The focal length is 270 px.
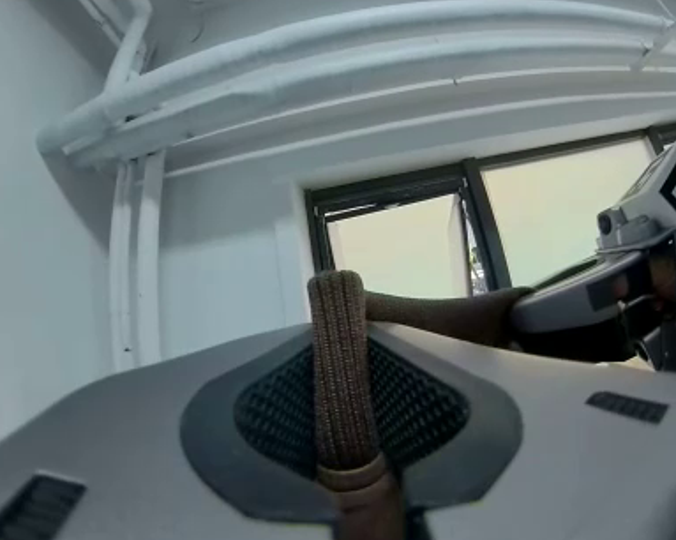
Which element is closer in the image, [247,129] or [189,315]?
[247,129]

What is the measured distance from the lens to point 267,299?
3.850 feet

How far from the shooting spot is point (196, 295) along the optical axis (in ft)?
4.018

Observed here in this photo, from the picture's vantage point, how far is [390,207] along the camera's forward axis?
137.5 cm

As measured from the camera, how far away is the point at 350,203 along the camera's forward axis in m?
1.410

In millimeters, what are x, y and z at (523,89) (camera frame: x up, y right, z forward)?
(895, 999, 1007)

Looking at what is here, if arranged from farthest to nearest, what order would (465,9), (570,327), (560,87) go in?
1. (560,87)
2. (465,9)
3. (570,327)

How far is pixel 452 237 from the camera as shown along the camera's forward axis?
1.568 meters

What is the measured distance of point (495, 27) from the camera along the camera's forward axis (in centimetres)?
57.4

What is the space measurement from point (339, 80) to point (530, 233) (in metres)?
1.340

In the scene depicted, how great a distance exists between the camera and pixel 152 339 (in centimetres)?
104.1

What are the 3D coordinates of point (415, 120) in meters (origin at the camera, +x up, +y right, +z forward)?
(0.689, 0.373, 1.088)

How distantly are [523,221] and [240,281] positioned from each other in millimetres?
1547

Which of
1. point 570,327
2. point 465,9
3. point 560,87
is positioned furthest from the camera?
point 560,87

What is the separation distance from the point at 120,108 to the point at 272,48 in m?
0.649

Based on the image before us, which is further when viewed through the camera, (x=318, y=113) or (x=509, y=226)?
(x=509, y=226)

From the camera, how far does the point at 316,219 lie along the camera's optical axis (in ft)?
4.710

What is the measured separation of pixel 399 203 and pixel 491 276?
24.66 inches

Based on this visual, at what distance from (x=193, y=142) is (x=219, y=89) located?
1.260 feet

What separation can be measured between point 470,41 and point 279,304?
134.9 cm

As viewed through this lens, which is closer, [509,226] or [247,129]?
[247,129]

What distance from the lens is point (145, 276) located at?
102.4cm

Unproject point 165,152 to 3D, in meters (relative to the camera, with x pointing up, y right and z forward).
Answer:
(0.531, -0.862, 1.086)
